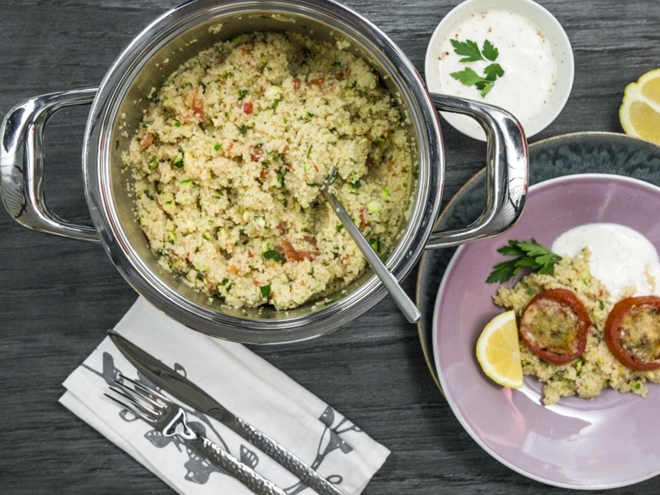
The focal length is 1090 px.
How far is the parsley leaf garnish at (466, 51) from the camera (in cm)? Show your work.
Edge pixels: (450, 39), (483, 59)
True size ≈ 2.9 cm
Apparent size = sqrt((483 - 450)^2 + (59 - 39)^2) = 39 px
Distance = focal length * true size / apparent size = 1090 * 2.9 / 39 = 81.1 cm
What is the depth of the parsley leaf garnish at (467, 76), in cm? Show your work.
Edge pixels: (450, 74), (484, 78)
True size ≈ 2.6 cm
Apparent size = sqrt((484 - 450)^2 + (78 - 74)^2) = 34 px
Distance = focal length * true size / apparent size = 1090 * 2.6 / 34 = 83.4 cm
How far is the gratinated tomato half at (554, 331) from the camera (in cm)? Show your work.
Edge pixels: (555, 288), (555, 365)
True size ≈ 5.7 cm
Apparent size = 365 - 288 = 77 px
Distance = focal length * true size / apparent size = 1090 * 5.7 / 77 = 80.7 cm
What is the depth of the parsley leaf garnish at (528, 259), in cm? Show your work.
Edge pixels: (490, 272), (561, 259)
True size ≈ 5.4 cm
Apparent size = sqrt((561 - 490)^2 + (272 - 259)^2) = 72 px
Distance = focal length * true size / apparent size = 1090 * 5.4 / 72 = 81.8 cm
